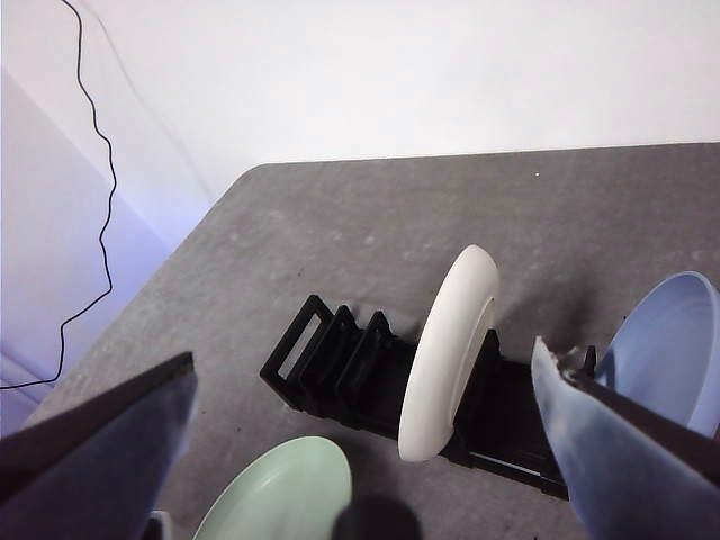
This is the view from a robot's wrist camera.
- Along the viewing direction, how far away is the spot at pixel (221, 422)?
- 64.5 cm
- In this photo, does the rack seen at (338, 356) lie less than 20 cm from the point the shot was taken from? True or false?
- false
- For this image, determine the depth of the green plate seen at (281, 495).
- 6.2 cm
